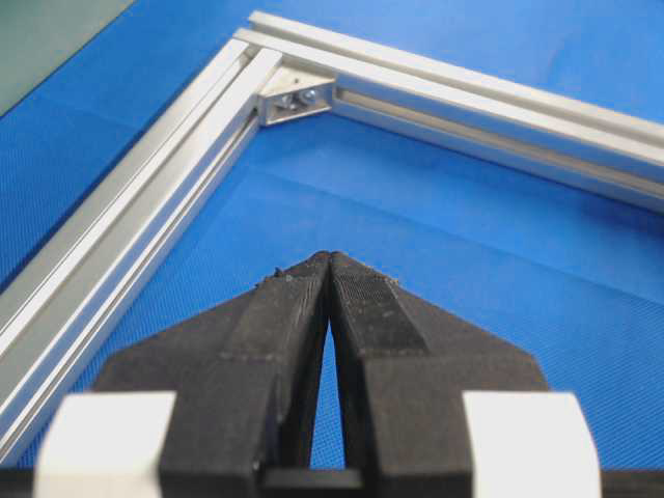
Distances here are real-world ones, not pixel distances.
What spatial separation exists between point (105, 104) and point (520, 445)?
1.037 feet

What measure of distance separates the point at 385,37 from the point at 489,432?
35.3cm

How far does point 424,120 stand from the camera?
323 mm

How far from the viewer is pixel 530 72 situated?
1.221ft

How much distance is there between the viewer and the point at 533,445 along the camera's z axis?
6.3 cm

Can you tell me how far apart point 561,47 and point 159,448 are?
388 mm

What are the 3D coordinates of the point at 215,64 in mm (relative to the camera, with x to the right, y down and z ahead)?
(-52, -89, 327)

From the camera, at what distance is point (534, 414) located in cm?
6.6

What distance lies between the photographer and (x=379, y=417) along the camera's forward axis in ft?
0.21

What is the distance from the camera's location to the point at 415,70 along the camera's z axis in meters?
0.32

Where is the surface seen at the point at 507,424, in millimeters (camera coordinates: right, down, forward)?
(18, 18, 65)

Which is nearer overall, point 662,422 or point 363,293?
point 363,293

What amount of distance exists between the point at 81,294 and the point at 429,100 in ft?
0.58

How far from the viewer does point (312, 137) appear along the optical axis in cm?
32.7

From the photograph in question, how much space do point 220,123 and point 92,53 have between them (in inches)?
4.60

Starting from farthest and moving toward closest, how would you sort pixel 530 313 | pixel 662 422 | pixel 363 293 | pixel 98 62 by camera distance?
pixel 98 62 > pixel 530 313 > pixel 662 422 > pixel 363 293

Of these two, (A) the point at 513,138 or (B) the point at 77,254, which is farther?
(A) the point at 513,138

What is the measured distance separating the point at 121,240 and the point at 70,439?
0.20 metres

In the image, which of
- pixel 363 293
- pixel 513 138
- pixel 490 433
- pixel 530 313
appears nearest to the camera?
pixel 490 433

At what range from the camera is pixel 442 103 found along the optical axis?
1.015 feet

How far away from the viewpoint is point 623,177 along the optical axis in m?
0.30

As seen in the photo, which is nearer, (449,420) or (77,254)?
(449,420)

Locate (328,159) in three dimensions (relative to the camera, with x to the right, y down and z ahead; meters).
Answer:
(0.004, -0.041, 0.318)
